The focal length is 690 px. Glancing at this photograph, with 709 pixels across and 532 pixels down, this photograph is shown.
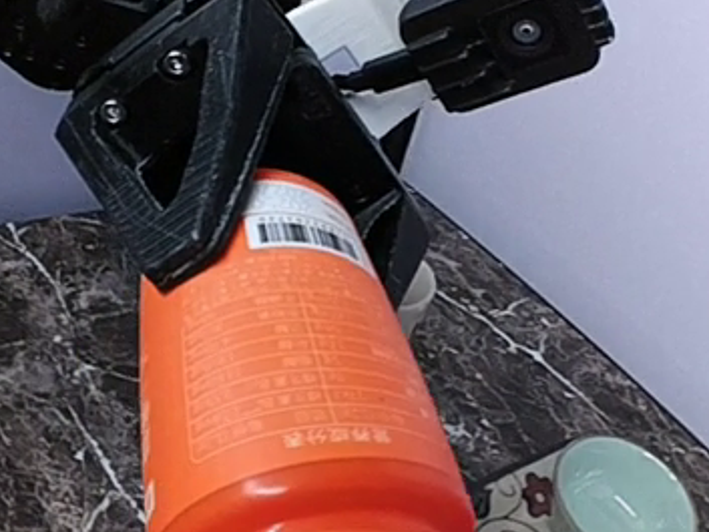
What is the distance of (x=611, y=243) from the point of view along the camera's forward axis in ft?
2.36

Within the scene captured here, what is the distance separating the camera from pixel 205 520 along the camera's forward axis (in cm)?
8.6

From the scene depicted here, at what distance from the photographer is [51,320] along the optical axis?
1.779 feet

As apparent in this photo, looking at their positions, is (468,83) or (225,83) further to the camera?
(468,83)

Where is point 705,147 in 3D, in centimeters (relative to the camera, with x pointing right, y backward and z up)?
(34.8, -61.5, 12.0)

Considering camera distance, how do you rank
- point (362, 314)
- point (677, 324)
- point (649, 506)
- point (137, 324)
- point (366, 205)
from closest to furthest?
1. point (362, 314)
2. point (366, 205)
3. point (649, 506)
4. point (137, 324)
5. point (677, 324)

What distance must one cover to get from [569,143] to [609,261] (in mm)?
141

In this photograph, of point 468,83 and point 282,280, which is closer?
point 282,280

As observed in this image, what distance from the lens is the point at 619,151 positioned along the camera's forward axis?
69.6cm

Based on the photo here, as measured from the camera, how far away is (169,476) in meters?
0.10

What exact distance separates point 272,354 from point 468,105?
0.11 m

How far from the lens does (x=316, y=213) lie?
0.14m

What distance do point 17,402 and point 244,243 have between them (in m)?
0.42

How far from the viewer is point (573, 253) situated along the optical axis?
2.500 feet

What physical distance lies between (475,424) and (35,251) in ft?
1.44

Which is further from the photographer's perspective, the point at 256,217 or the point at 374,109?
the point at 374,109

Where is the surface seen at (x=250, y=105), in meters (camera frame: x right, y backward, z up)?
(-0.022, -0.146, 0.035)

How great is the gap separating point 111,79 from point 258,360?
0.10 metres

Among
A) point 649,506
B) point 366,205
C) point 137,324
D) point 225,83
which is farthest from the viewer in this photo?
point 137,324

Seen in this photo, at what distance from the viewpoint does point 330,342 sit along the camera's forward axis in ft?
0.35

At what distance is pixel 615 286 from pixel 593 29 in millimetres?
605

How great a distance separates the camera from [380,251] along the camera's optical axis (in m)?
0.19

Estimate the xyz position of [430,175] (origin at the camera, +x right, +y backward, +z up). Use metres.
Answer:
(0.104, -0.935, 0.124)
